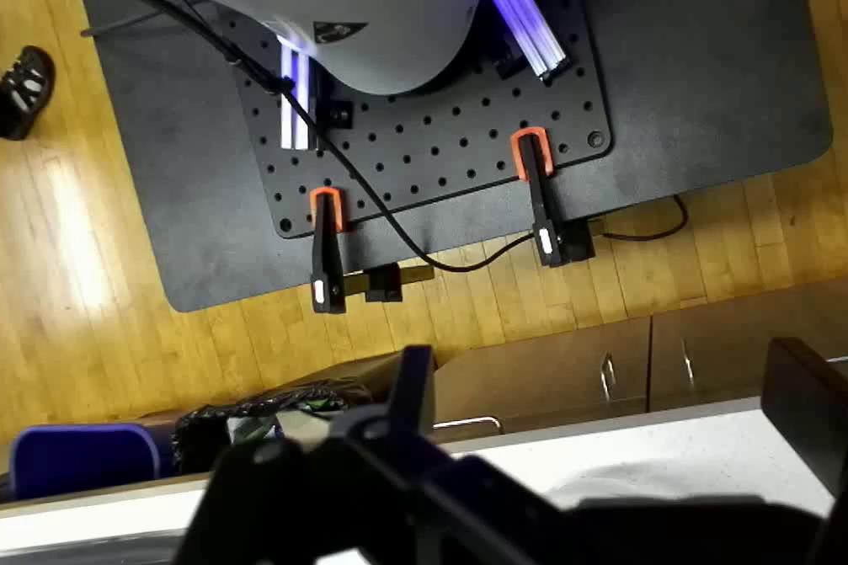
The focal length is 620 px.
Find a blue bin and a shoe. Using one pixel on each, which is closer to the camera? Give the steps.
Blue bin: pixel (68, 457), depth: about 121.6 cm
Shoe: pixel (27, 82), depth: about 178.0 cm
Comparison: 121.6 < 178.0
Answer: blue bin
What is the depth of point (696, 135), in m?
0.48
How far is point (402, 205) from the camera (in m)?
0.55
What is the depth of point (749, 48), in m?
0.47
